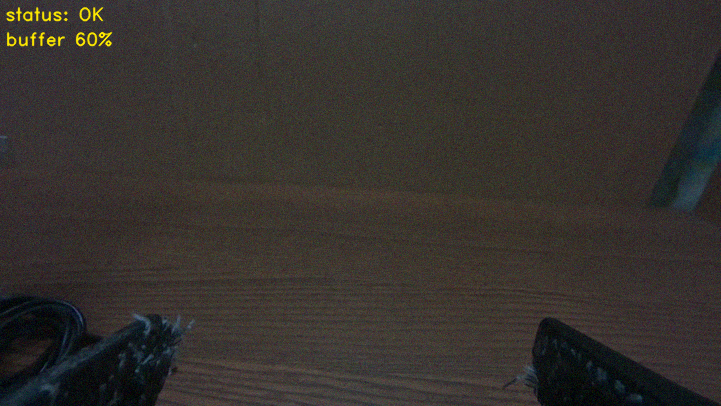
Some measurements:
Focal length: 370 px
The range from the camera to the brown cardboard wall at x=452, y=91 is 57 centimeters.
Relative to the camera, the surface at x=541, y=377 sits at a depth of 9 centimeters.
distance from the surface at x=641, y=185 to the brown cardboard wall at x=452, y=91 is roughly 37 centimeters
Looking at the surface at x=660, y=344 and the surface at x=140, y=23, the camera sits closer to the surface at x=660, y=344.
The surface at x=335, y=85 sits 57 centimeters from the camera.
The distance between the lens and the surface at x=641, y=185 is 62 centimeters.
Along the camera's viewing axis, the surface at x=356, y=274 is 41 centimeters out.
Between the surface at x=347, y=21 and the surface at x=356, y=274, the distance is 37 centimeters.
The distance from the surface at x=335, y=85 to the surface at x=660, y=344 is 50 centimeters.
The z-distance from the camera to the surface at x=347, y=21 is 53 centimeters.
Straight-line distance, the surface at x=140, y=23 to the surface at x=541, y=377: 67 centimeters.
